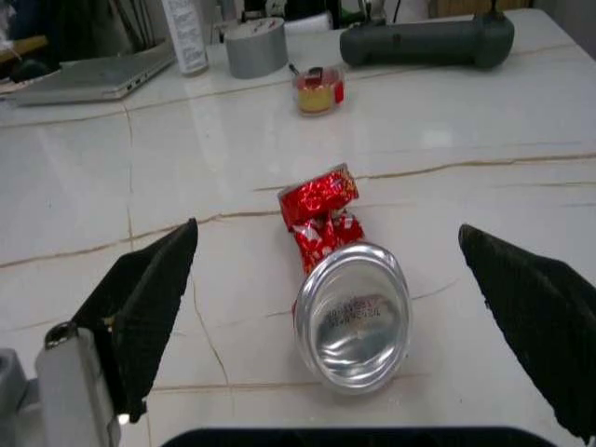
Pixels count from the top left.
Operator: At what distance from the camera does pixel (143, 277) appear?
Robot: 8.2 cm
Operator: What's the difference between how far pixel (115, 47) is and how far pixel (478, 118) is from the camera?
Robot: 234.3 cm
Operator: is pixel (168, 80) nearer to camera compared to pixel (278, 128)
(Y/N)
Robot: N
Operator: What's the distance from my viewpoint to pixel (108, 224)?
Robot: 27.2 cm
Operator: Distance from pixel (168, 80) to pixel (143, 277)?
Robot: 54.3 cm
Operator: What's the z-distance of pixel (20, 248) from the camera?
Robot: 27.0 cm
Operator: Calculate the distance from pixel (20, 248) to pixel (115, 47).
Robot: 296.4 cm
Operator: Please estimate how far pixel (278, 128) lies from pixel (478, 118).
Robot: 20.2 cm
